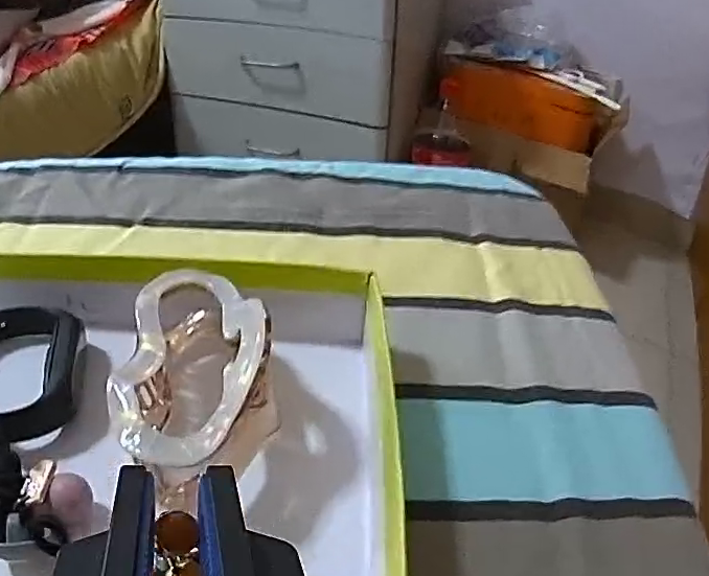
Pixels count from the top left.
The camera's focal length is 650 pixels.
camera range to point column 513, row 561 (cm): 18.6
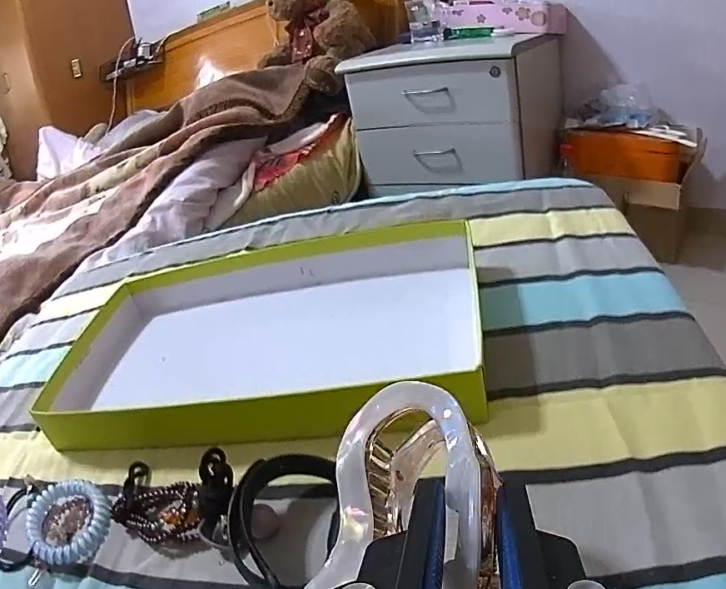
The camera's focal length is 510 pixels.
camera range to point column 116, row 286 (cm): 48.6
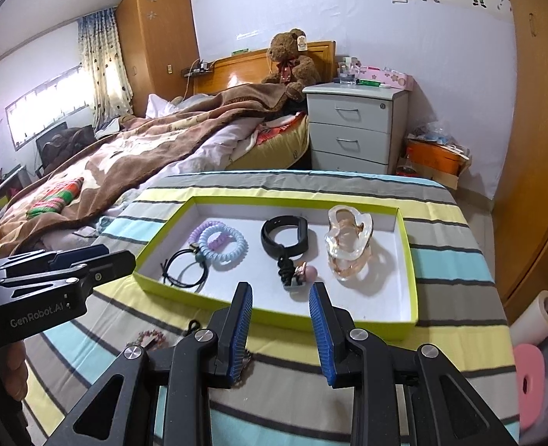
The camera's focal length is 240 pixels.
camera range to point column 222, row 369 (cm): 6.4
